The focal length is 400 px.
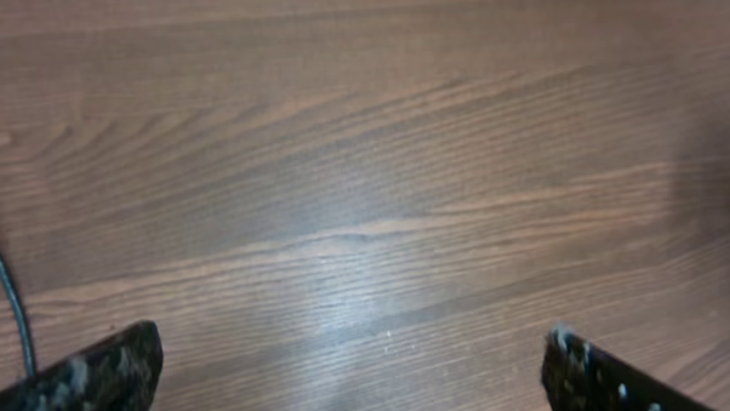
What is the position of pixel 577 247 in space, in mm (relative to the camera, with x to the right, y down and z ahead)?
(182, 36, 338)

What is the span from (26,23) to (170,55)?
0.374ft

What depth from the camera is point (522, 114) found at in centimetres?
37.9

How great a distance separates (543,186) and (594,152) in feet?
0.242

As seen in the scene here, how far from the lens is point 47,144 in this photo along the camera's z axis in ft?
0.925

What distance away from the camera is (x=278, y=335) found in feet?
0.877

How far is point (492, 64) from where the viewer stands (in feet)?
1.293

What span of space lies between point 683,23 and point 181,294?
617mm

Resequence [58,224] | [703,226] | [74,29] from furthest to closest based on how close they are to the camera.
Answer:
[703,226] → [74,29] → [58,224]

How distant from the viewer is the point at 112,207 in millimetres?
275

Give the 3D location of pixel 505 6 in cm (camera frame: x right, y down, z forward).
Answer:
(15.2, -21.6, 42.8)

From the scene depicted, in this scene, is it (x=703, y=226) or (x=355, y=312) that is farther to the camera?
(x=703, y=226)

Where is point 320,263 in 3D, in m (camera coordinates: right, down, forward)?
(-0.033, 0.043, 0.291)

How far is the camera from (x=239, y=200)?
29.5 cm

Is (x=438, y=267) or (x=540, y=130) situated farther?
(x=540, y=130)

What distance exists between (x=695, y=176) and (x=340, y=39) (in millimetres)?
374

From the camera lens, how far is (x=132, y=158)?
291 mm

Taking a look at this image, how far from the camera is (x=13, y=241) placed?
0.838 ft

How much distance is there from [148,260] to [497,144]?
300mm

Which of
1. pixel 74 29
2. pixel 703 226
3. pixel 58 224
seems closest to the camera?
pixel 58 224

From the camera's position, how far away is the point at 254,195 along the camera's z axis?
0.299 m

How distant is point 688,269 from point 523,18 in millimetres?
294

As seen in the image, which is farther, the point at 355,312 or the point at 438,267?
the point at 438,267
